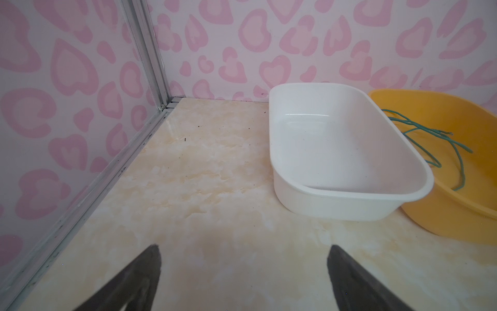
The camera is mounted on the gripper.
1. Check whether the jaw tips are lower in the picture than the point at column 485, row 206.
yep
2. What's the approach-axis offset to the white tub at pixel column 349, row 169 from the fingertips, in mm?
approx. 163 mm
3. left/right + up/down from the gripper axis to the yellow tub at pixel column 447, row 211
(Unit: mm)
right 205 mm / down 35 mm
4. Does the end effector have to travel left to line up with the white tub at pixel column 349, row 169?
nope
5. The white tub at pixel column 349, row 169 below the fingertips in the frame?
nope
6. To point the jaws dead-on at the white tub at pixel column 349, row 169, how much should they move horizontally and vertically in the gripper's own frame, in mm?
right 165 mm / down 47 mm
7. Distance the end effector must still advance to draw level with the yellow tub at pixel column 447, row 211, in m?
approx. 0.066 m
